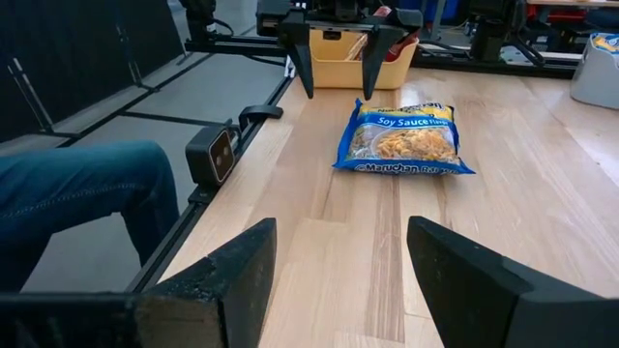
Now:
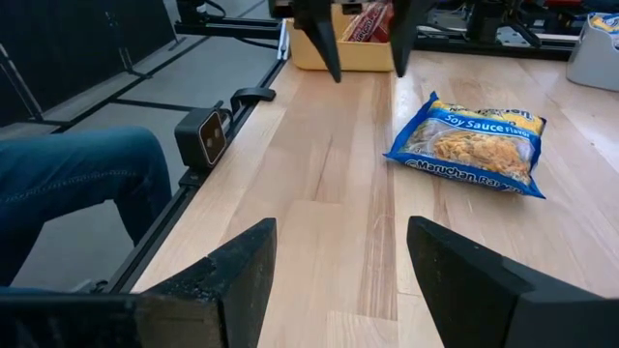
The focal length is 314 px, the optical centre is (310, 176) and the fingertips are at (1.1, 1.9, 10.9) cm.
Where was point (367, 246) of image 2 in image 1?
[373, 265]
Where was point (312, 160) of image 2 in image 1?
[319, 179]
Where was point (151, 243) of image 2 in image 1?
[161, 259]
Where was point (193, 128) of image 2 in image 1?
[204, 146]
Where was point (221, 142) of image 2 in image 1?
[230, 160]
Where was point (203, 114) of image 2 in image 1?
[213, 133]
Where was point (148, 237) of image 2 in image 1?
[158, 254]
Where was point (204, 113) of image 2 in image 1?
[214, 132]
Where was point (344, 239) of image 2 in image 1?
[351, 258]
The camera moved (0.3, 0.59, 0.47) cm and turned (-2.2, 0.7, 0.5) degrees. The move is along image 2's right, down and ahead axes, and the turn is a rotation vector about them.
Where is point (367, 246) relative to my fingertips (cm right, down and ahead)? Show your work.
Match in image 1: (373, 265)
Lens distortion: small
With the camera's turn undone = (373, 265) rotated by (2.2, -0.7, -0.5) degrees = (369, 251)
Shift in y = 251 - 246 = 5 px, too small to triangulate
Depth by eye ≈ 25.0 cm
Right of the camera = (x - centre x) × depth / focal length = (367 - 310) × 25.0 / 314 = 4.5 cm
Down from the camera = (y - centre y) × depth / focal length = (246 - 176) × 25.0 / 314 = 5.6 cm
From the fingertips = (right, down, depth) - fingertips = (4.5, 5.6, 25.0) - (1.1, 1.9, 10.9) = (3.4, 3.7, 14.1) cm
Would closing now pinch that exact spot? no
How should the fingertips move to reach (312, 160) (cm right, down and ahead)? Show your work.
Match in image 1: (319, 179)
Lens distortion: small
With the camera's turn undone = (319, 179) rotated by (2.2, -0.7, -0.5) degrees = (315, 167)
Shift in y = 167 - 160 = 7 px, too small to triangulate
Depth by eye ≈ 33.4 cm
Right of the camera = (x - centre x) × depth / focal length = (312 - 310) × 33.4 / 314 = 0.2 cm
Down from the camera = (y - centre y) × depth / focal length = (160 - 176) × 33.4 / 314 = -1.7 cm
From the fingertips = (right, down, depth) - fingertips = (0.2, -1.7, 33.4) - (1.1, 1.9, 10.9) = (-0.9, -3.6, 22.5) cm
Would closing now pinch that exact spot? no
